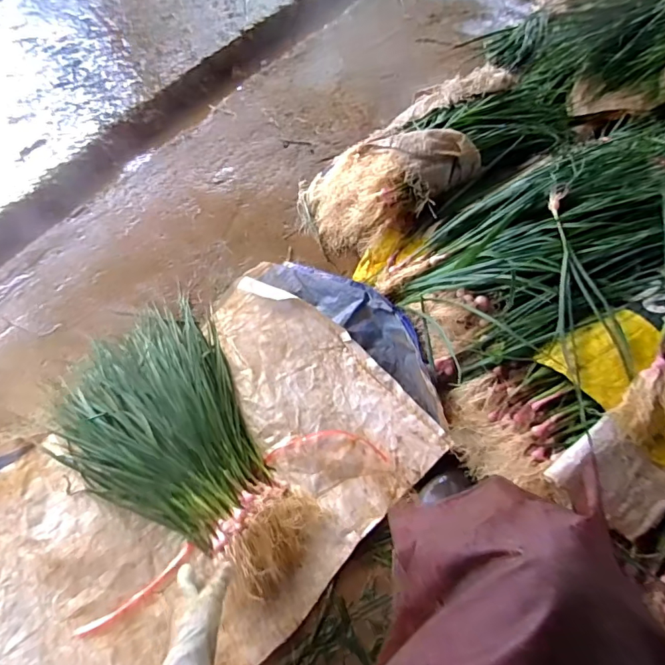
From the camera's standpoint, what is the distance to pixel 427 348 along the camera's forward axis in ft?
2.721

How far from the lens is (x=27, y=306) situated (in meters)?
1.115

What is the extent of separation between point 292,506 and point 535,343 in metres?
0.495

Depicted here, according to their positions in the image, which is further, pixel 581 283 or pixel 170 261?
pixel 170 261

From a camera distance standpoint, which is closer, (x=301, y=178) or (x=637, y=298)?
(x=637, y=298)

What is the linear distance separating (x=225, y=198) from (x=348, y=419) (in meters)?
0.708

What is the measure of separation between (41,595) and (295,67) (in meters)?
1.622

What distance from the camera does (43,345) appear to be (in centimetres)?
104.5

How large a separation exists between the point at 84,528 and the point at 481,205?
94.0cm

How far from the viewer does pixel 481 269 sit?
774mm

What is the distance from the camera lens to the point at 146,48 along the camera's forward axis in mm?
1612

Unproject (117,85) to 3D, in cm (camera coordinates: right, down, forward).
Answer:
(-72.4, -82.9, 152.5)

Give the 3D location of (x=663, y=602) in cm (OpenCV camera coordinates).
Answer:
(42.7, 35.0, 63.7)

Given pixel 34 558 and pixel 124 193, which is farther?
pixel 124 193

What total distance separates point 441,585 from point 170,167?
4.199ft

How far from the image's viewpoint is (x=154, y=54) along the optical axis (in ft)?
5.227

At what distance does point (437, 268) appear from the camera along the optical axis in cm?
88.3

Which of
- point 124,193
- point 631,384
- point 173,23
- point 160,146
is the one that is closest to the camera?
point 631,384

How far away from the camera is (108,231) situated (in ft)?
4.022

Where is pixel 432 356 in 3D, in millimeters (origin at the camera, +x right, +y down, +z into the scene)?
(174, 42, 834)

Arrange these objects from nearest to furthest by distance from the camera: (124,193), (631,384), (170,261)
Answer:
(631,384), (170,261), (124,193)

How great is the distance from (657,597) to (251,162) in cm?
127.5

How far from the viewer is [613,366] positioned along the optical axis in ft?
2.243
